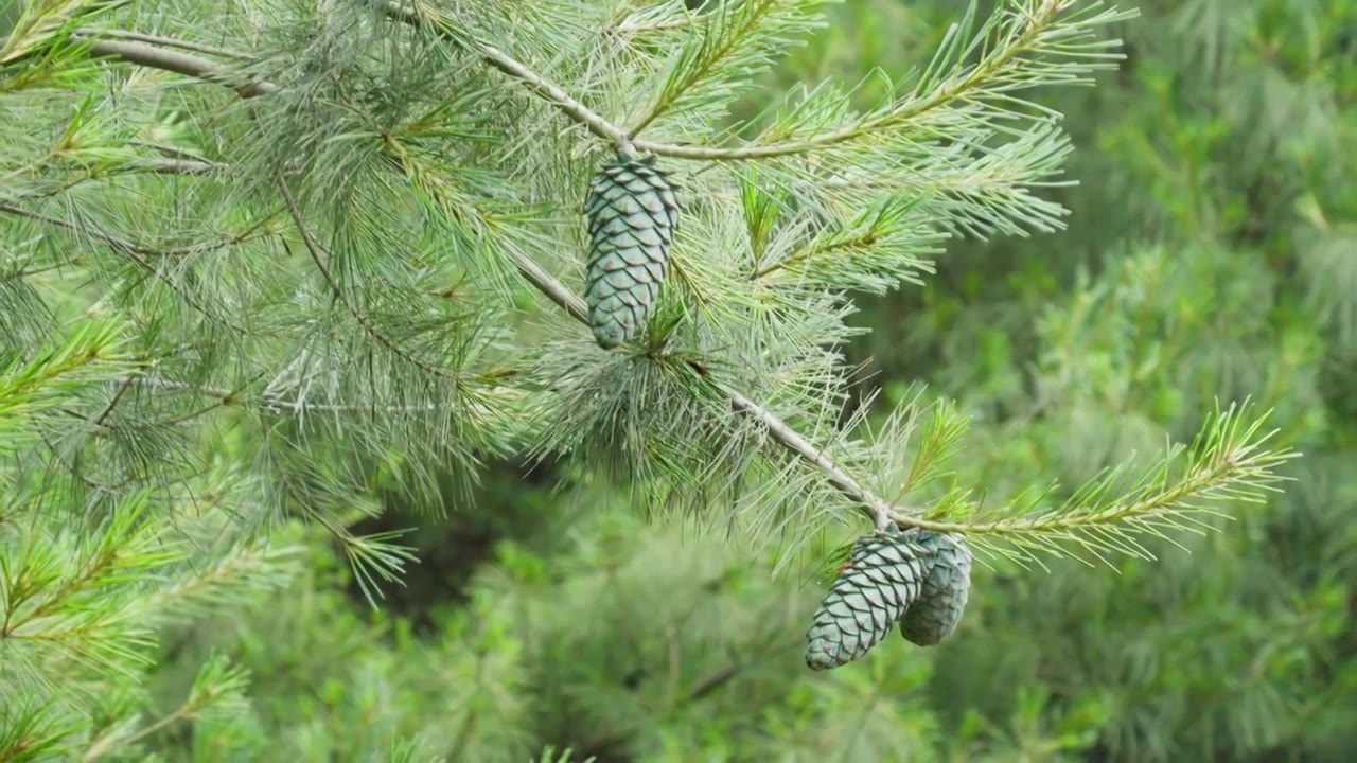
Distance of the surface at (x=433, y=317) from the lens? Reply in plain English. -> 1.77 m, roughly.
If I'm looking through this camera, how far away is the small pine cone located at (x=628, y=245)? Reply in plain English. -> 1.46 m, roughly.
How far is the pine sprig located at (x=1125, y=497) located from the small pine cone located at (x=628, y=245)? Reply in plain English. -> Estimated: 0.37 m.
How far is the pine sprig located at (x=1125, y=497) from me, looking through this camera? Reply in plain English. -> It's 1.58 m away.
What depth does the camera see the surface at (x=351, y=110) at? Reply in plain English. -> Around 1.58 m.
From this vantage point, how far off is the surface at (x=418, y=320)? Reply in plain English. -> 1.76 m or so.
What's the z-distance of the surface at (x=297, y=147) from the camera? Reply in plain English. -> Around 1.62 m.
